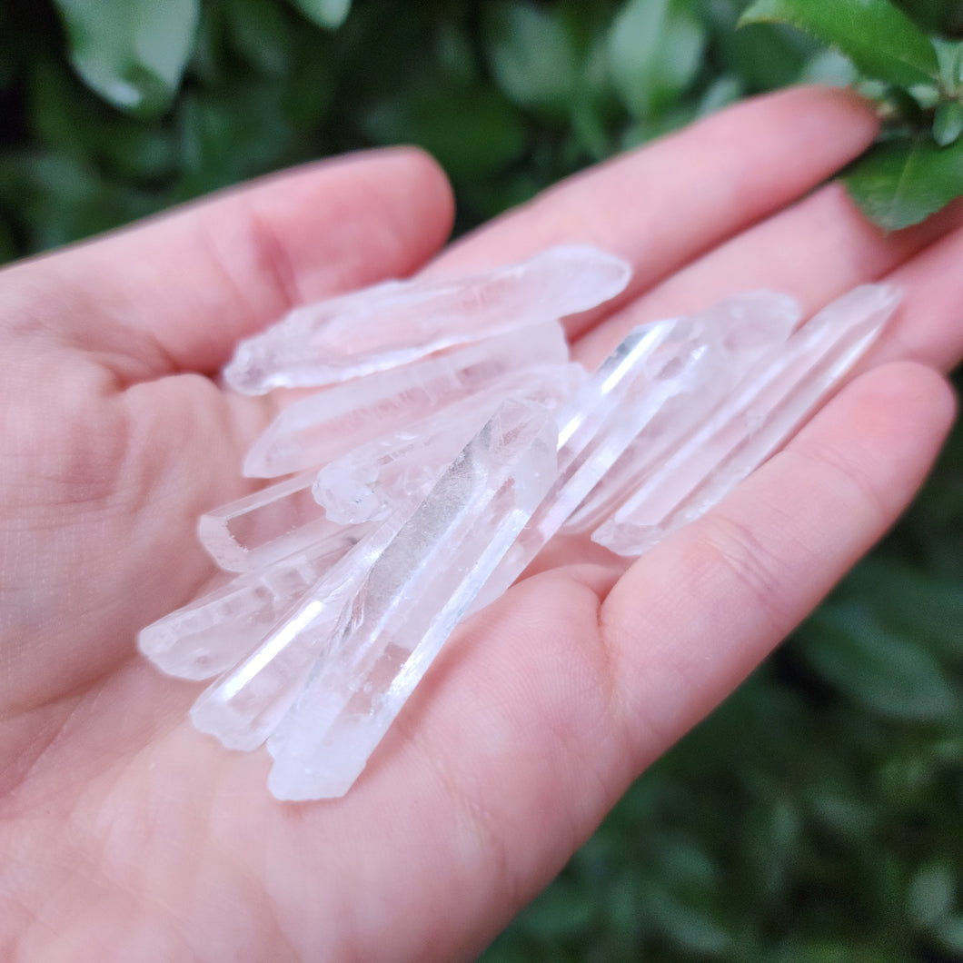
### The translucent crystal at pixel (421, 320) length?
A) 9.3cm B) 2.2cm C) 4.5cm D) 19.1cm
C) 4.5cm

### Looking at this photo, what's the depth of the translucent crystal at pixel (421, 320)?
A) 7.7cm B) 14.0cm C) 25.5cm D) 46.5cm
B) 14.0cm

